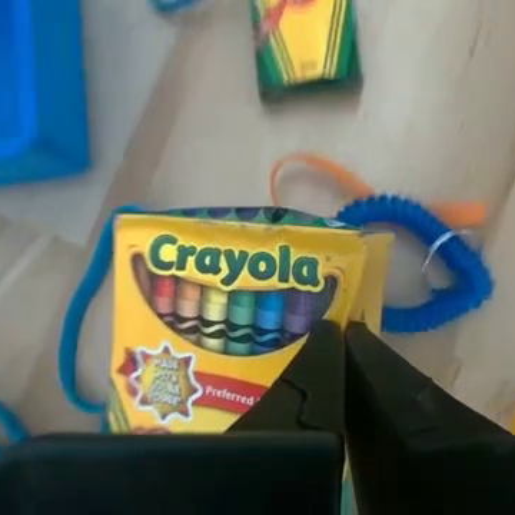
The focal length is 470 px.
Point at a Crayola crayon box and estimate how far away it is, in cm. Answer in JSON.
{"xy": [308, 57], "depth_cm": 16.0}
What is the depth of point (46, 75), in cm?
13.2
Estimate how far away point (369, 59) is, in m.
0.174
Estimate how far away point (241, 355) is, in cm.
11.2
